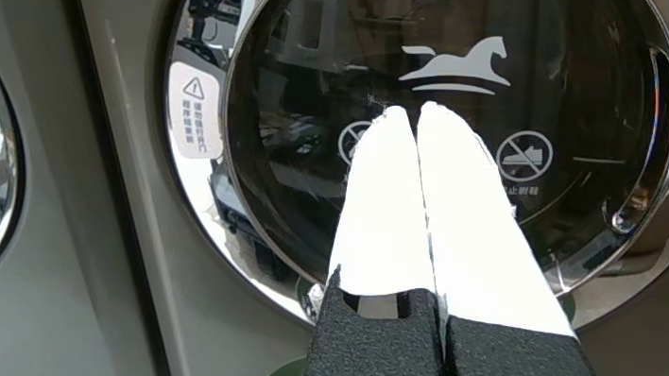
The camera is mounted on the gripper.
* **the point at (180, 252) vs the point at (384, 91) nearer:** the point at (384, 91)
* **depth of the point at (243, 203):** 24.8 inches
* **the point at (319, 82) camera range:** 22.0 inches
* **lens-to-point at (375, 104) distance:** 22.3 inches
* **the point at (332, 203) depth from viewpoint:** 24.8 inches
